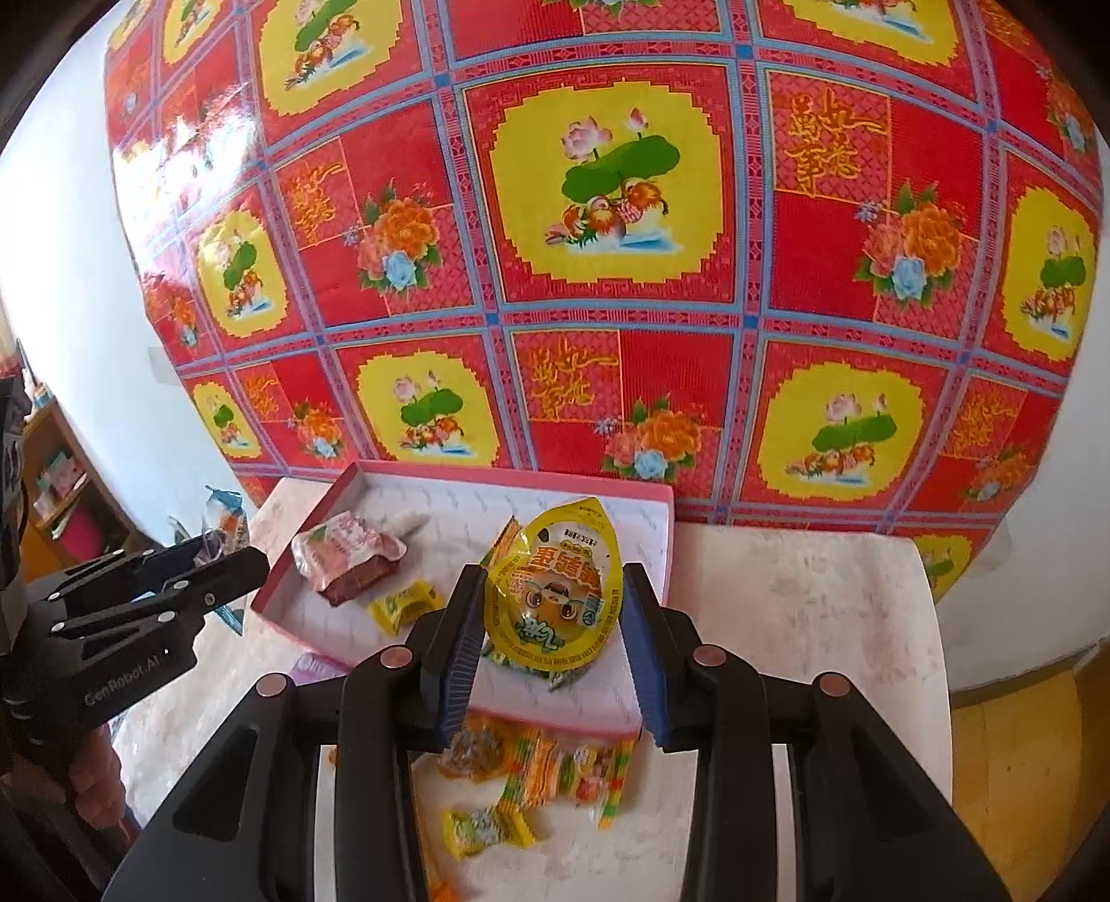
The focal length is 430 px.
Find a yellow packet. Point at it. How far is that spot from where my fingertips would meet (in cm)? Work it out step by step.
Where the fingertips would meet: at (559, 582), depth ~ 12.9 cm
Yellow packet: at (553, 602), depth ~ 10.7 cm
Ahead = object depth - fingertip depth = 10.7 - 12.9 = -2.2 cm
Right of the fingertips ~ -0.2 cm
Down from the fingertips ~ -0.1 cm
Total distance = sqrt(ahead**2 + right**2 + down**2) = sqrt((-2.2)**2 + (-0.2)**2 + (-0.1)**2) = 2.2 cm
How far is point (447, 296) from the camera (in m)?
0.24
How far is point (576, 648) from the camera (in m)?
0.10
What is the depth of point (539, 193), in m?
0.19
